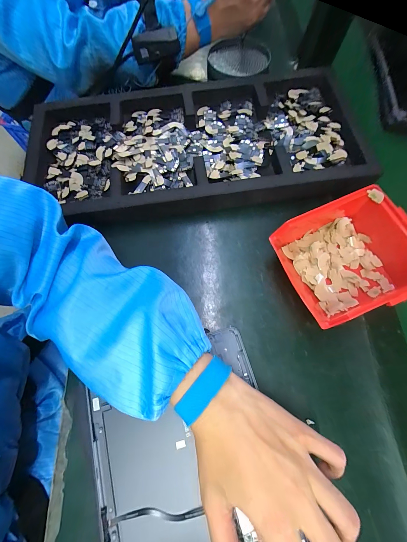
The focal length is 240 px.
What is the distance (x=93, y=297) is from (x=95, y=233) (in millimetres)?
99

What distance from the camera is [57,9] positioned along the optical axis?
0.36m

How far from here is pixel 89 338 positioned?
0.21m

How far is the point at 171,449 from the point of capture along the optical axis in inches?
9.24

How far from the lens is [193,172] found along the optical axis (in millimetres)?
349

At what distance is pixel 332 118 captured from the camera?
35.6 centimetres

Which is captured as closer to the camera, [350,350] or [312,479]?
[312,479]

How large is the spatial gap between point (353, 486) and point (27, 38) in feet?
2.26

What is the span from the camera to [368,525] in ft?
0.73

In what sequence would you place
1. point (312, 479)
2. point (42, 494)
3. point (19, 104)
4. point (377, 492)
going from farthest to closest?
1. point (19, 104)
2. point (42, 494)
3. point (377, 492)
4. point (312, 479)

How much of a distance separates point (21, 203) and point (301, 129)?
0.38 metres

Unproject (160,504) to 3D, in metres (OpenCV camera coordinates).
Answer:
(-0.039, 0.211, 0.214)

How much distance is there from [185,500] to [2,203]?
1.039 ft

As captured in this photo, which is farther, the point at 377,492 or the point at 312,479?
the point at 377,492

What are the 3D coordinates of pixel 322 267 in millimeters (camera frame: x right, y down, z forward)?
(150, -4, 299)

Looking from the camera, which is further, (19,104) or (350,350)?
(19,104)

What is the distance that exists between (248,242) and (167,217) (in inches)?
4.62

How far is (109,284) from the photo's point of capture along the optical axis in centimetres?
22.0

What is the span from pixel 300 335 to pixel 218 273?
0.408 ft

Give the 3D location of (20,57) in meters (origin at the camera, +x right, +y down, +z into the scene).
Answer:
(-0.276, -0.322, 0.357)

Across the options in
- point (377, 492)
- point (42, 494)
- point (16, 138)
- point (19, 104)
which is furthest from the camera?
point (16, 138)

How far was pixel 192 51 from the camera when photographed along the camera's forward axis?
39.6 centimetres

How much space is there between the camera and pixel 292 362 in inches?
10.66
